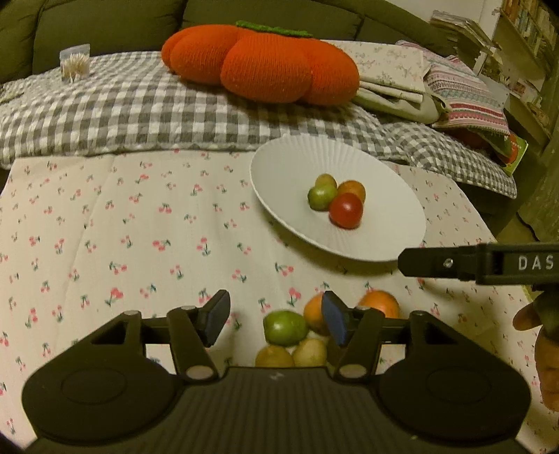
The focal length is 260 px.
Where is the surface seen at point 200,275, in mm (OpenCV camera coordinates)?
(-64, 35, 214)

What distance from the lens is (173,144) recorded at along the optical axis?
12.39 inches

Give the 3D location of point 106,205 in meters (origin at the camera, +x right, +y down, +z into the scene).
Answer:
(-0.187, -0.032, 0.242)

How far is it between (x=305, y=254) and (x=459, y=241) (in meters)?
0.271

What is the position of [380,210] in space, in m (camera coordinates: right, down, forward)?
(0.132, -0.031, 0.311)

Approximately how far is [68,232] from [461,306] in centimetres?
44.9

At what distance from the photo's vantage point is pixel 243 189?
30.2 centimetres

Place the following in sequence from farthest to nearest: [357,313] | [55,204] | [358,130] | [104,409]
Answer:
1. [358,130]
2. [55,204]
3. [357,313]
4. [104,409]

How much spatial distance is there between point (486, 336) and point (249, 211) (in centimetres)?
32.7

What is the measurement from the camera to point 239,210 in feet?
0.907

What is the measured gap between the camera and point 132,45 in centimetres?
54.9

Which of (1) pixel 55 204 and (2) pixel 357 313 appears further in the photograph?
(1) pixel 55 204

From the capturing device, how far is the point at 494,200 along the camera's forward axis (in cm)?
61.3

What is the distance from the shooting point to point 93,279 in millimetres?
185

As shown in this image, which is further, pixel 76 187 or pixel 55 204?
pixel 76 187

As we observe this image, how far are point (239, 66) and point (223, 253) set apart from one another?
0.248 m

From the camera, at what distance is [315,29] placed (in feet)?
2.127

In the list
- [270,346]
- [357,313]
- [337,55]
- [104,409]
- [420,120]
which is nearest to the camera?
[104,409]

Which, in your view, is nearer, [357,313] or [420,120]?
[357,313]

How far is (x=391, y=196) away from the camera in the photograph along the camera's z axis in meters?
0.319

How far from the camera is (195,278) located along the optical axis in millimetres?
212

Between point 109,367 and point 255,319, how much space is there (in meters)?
0.150

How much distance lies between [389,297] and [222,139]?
281 mm
